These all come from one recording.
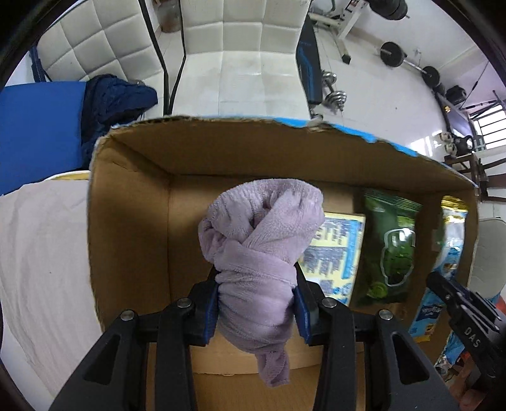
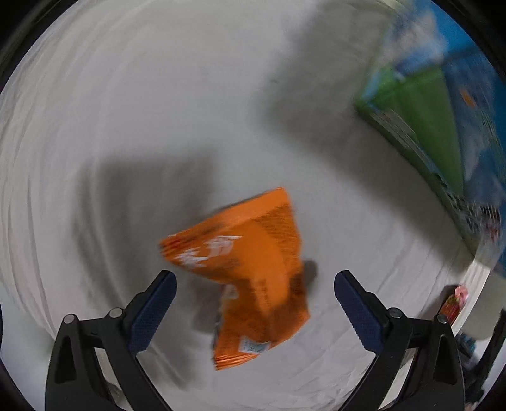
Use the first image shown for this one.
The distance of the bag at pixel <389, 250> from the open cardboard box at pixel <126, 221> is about 21.0 cm.
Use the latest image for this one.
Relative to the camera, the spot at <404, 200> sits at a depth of 11.1 cm.
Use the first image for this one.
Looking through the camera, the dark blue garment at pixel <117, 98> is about 36.9 cm away.
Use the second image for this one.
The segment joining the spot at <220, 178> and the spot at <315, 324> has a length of 11.8 cm.
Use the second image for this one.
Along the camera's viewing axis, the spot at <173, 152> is 10.0 cm out.
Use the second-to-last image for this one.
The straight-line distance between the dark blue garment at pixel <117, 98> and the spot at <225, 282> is 58.9 cm.
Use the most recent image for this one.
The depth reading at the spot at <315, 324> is 11.9 cm.
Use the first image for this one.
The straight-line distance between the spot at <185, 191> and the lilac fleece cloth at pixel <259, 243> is 10.7 cm.
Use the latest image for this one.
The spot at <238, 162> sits 10.3 cm from the camera.
